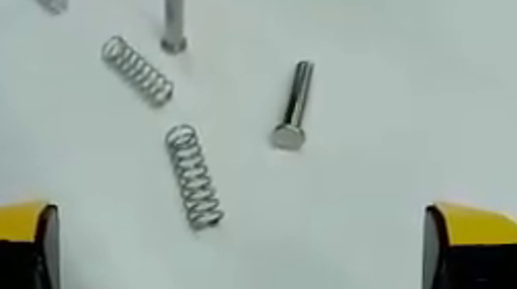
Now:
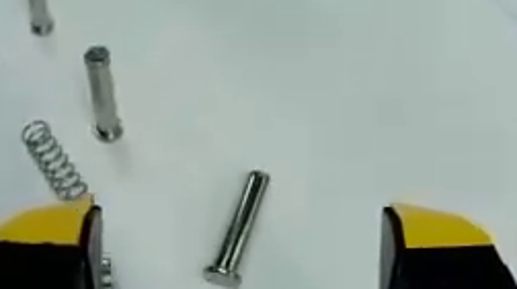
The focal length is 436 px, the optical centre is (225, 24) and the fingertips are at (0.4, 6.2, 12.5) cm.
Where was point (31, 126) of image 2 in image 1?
[109, 42]
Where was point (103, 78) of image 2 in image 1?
out of view
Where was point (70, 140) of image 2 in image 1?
[146, 51]
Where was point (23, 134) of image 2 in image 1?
[102, 51]
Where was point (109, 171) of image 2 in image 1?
[180, 73]
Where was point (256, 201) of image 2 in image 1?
[307, 79]
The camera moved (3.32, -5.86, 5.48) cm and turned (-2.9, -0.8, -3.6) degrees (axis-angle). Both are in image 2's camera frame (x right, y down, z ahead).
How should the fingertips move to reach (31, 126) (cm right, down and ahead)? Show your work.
Same point in image 1: (109, 42)
Lens distortion: too large to triangulate
Depth ≈ 21.5 cm
Right of the camera ≈ -10.5 cm
Down from the camera ≈ 5.5 cm
Offset = (right, down, depth) - fingertips = (-10.5, 5.5, 21.5) - (0.4, 6.2, 12.5) = (-10.9, -0.7, 9.0) cm
Is that point where the fingertips would close? no
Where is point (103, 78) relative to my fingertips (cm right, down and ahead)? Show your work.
Same point in image 1: out of view, so can't triangulate
Depth ≈ 18.6 cm
Right of the camera ≈ -5.4 cm
Down from the camera ≈ 2.4 cm
Offset = (right, down, depth) - fingertips = (-5.4, 2.4, 18.6) - (0.4, 6.2, 12.5) = (-5.8, -3.8, 6.1) cm
Is that point where the fingertips would close? no
